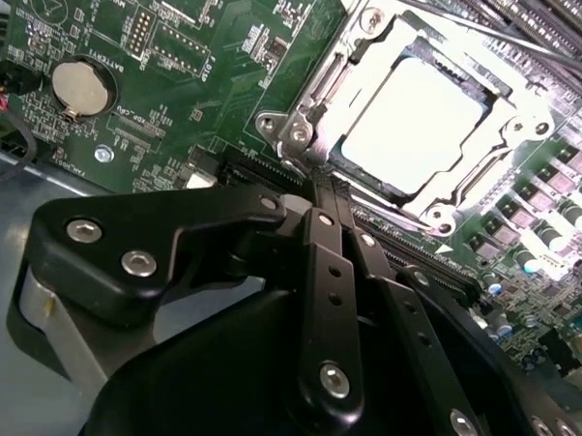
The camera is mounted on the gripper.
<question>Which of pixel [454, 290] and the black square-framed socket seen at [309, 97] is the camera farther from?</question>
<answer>pixel [454, 290]</answer>
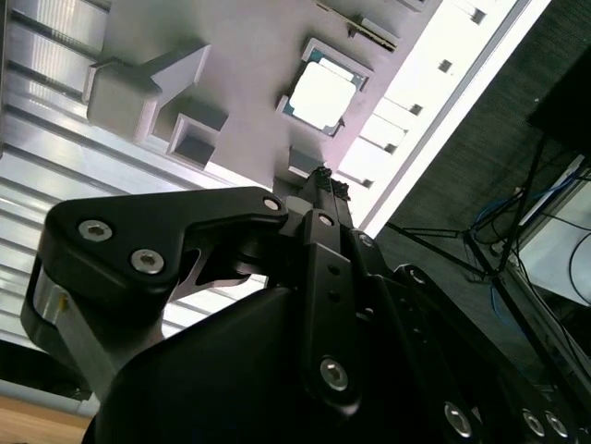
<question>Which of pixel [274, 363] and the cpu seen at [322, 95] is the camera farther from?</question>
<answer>the cpu seen at [322, 95]</answer>
